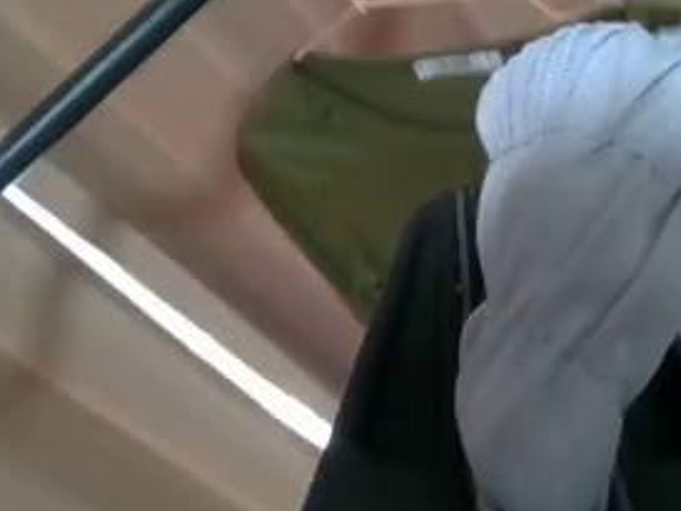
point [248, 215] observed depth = 74.4cm
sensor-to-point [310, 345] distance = 78.5cm
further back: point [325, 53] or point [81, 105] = point [325, 53]
